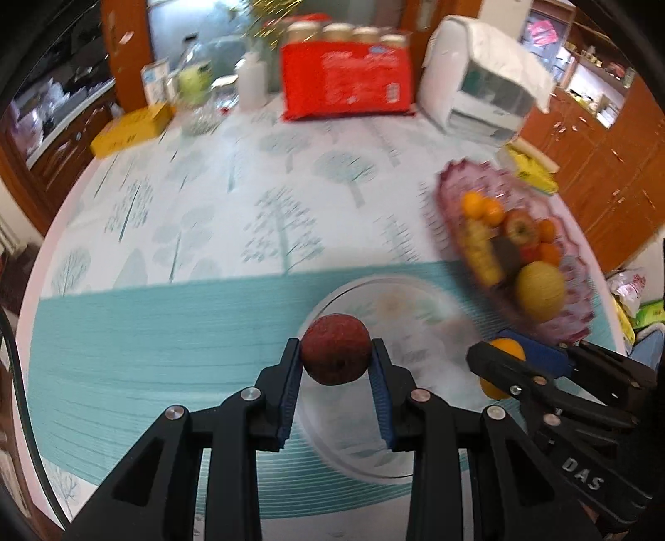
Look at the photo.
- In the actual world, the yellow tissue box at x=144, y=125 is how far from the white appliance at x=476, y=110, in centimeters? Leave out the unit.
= 68.5
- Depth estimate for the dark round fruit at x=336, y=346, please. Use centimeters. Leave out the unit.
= 10.6
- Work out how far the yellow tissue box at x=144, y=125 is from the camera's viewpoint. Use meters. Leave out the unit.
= 0.336
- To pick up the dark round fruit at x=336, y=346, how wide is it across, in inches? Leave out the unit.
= 1.2
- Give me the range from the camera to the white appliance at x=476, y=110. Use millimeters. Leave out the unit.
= 382
